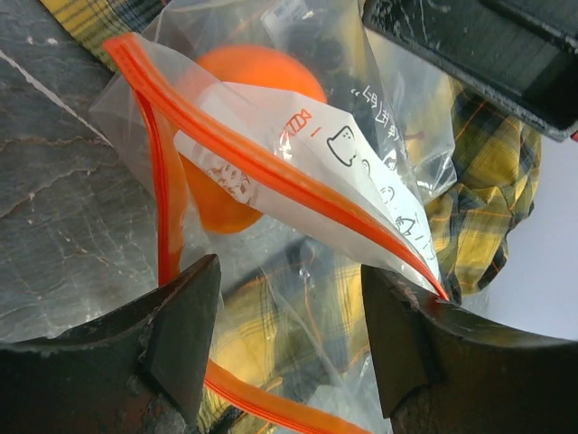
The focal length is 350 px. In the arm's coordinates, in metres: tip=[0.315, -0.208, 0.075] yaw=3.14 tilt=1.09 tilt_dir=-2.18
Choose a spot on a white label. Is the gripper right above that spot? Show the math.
White label: at (328, 131)
Going straight down, the gripper lands at: (205, 248)
Offset right in the image ≈ -0.005 m (measured parallel to the ground, though from here the point appears right of the landing spot)
Offset up in the image ≈ 0.051 m
Image right, in the arm's axes = (cos(yaw), sin(yaw)) = (cos(3.14), sin(3.14)) = (-1.000, 0.002)
Image up, in the arm's axes = (-sin(yaw), cos(yaw)) = (-0.002, -1.000)
Move = offset right × image right + offset up × image up = -0.005 × (-1.000, 0.002) + 0.051 × (-0.002, -1.000) = (0.005, -0.051) m
Goal = tip + move = (0.315, -0.208) + (0.005, -0.051) = (0.320, -0.259) m
Length of the move = √(0.005² + (-0.051)²) = 0.051 m
Lined up (within 0.02 m)? 0.051 ≥ 0.02, so no
